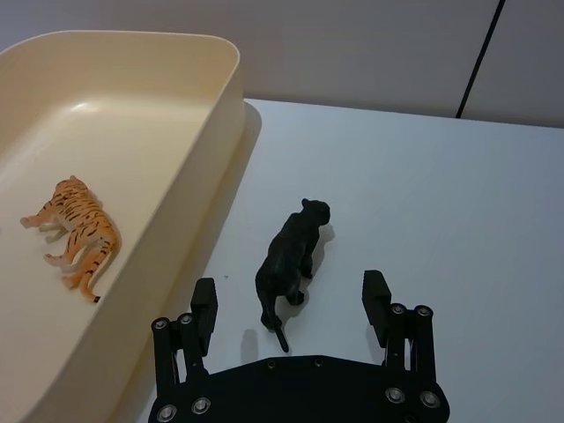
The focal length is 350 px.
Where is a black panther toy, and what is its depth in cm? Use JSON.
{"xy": [292, 252], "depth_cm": 21.1}
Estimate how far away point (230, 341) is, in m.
0.228
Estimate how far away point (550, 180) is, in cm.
29.7
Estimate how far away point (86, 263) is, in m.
0.255
